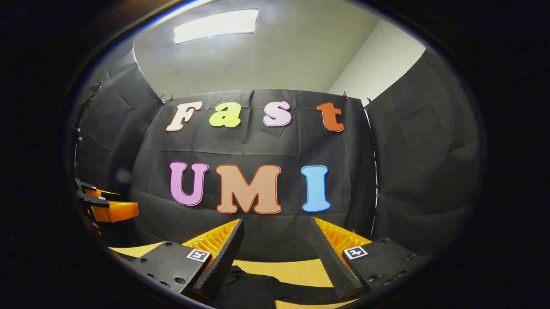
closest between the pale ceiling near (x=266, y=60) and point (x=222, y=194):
point (x=222, y=194)
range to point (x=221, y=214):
68 centimetres
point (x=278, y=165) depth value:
77 centimetres
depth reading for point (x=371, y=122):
95 centimetres
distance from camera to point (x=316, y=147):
83 centimetres
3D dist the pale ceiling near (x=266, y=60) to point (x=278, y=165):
183 centimetres
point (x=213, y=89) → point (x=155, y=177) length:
206 centimetres
